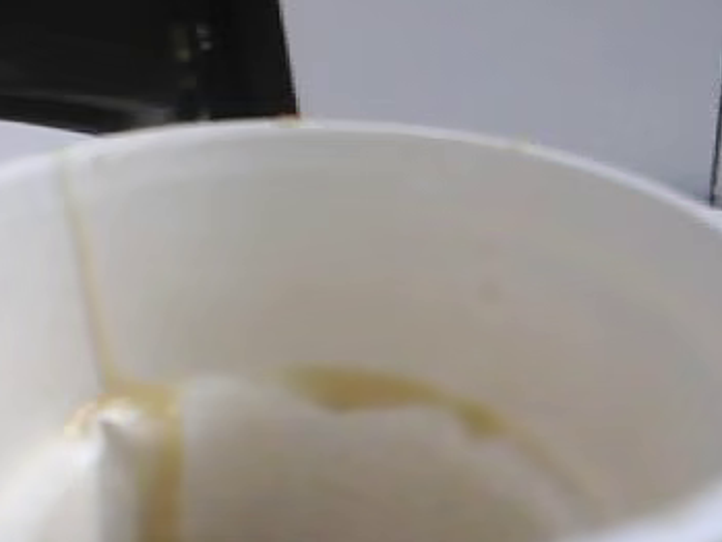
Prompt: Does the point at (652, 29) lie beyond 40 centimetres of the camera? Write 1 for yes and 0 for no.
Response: 1

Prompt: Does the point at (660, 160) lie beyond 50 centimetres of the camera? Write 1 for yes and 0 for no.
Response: 1

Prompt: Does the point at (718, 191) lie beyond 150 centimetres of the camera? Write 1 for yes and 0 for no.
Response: 0

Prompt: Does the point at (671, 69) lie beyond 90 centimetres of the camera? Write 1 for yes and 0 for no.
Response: 0

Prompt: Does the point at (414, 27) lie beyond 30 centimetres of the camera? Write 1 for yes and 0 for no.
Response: 1

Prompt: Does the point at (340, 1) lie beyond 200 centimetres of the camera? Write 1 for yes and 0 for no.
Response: 0

